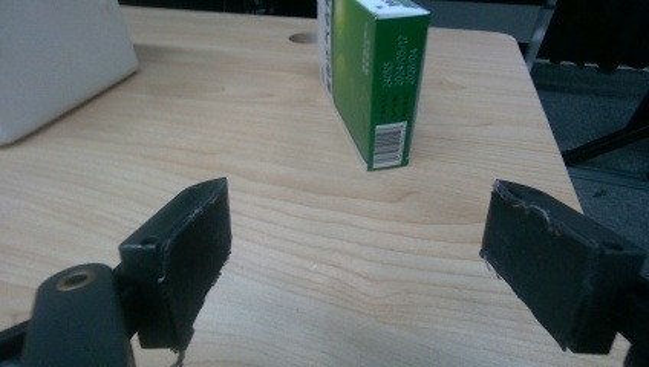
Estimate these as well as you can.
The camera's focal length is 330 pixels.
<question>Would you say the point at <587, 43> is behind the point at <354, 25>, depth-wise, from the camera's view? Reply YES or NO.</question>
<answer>YES</answer>
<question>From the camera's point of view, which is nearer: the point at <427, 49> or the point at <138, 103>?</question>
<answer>The point at <138, 103> sits closer.</answer>
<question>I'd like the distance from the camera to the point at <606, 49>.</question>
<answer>It's roughly 193.7 centimetres from the lens.</answer>
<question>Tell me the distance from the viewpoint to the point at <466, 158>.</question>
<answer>About 22.3 centimetres from the camera.</answer>
